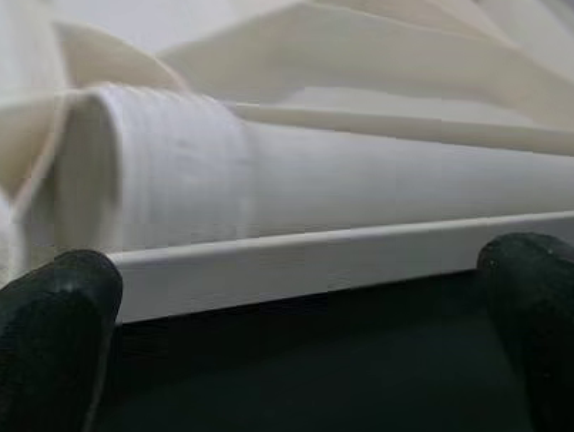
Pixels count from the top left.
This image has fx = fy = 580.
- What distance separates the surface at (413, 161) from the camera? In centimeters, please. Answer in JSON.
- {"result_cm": 19.0}
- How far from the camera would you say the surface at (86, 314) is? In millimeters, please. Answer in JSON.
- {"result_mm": 81}
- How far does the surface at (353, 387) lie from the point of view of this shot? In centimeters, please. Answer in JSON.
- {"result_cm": 19.3}
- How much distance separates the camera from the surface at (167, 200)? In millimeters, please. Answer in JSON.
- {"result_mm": 135}
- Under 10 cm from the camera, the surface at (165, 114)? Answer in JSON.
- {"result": false}
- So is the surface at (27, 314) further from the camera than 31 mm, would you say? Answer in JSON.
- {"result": true}
